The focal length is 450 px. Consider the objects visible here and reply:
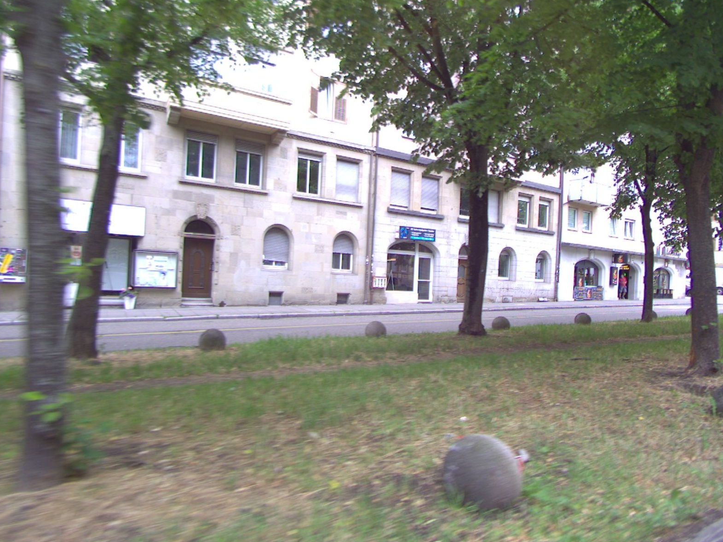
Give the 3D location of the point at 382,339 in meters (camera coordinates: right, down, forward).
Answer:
(0.39, 1.22, 8.33)

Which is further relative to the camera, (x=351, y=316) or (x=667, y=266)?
(x=667, y=266)

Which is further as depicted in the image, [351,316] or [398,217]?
[398,217]

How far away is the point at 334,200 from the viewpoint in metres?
19.9

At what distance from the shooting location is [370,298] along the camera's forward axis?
21.0 meters

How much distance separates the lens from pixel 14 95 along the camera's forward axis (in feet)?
7.37

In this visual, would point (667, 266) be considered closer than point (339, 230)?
No

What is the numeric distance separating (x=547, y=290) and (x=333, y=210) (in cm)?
1517

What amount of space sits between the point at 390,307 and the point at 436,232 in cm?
605

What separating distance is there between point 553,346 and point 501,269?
20.9 meters

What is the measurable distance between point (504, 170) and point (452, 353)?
18.8 ft

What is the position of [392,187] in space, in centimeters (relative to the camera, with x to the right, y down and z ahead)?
(147, -385, 2167)

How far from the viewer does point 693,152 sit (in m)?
6.14

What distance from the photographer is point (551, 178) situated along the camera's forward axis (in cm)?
2735

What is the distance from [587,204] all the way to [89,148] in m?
27.7

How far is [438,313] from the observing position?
16831 mm

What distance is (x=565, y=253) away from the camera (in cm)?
2824

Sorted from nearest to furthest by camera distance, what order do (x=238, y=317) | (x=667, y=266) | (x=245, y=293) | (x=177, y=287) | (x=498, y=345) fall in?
1. (x=498, y=345)
2. (x=238, y=317)
3. (x=177, y=287)
4. (x=245, y=293)
5. (x=667, y=266)

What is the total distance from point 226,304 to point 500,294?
15294 mm

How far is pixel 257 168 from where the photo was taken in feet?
60.6

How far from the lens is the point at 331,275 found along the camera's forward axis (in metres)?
19.9

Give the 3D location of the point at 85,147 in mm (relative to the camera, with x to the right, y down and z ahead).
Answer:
(-9167, -3932, 15301)

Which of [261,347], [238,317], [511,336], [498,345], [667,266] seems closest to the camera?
[261,347]
